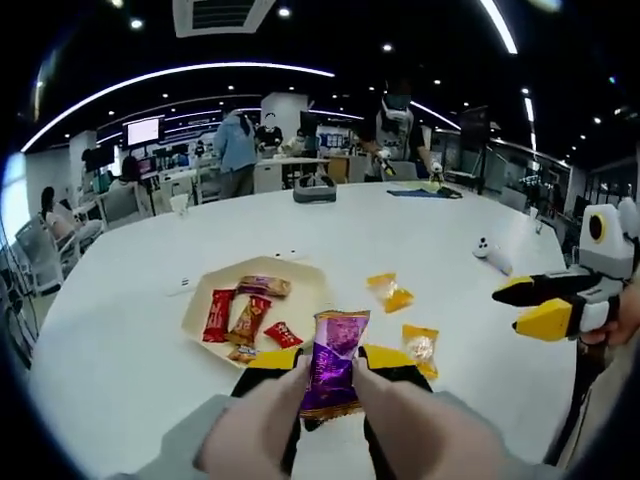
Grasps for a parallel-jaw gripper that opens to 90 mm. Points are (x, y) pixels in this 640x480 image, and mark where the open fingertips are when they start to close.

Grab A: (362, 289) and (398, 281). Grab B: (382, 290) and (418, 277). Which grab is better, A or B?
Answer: A

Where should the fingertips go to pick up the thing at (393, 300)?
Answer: [[362, 292], [401, 279]]

